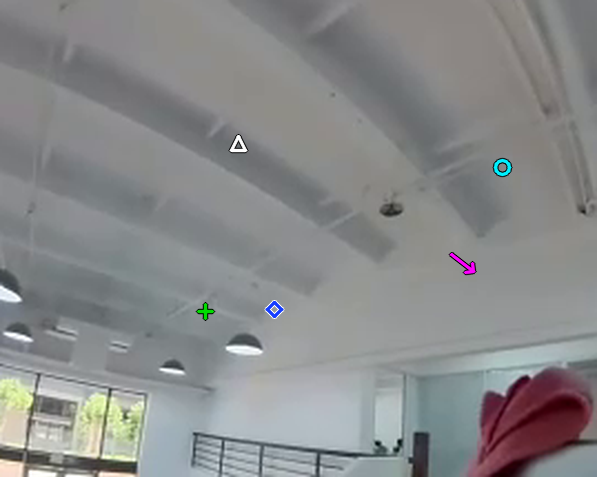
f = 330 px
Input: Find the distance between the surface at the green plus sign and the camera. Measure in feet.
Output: 17.1 ft, roughly.
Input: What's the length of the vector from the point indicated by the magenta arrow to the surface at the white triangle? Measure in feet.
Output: Just about 9.4 ft.
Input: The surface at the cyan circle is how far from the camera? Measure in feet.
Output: About 9.9 ft from the camera.
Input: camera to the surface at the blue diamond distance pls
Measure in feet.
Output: Approximately 18.0 ft.
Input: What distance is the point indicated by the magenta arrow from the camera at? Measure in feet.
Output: 11.8 ft or so.
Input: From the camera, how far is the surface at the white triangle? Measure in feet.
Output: Estimated at 10.4 ft.
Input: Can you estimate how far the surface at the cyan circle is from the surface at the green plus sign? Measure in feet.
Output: I'd say 14.8 ft.
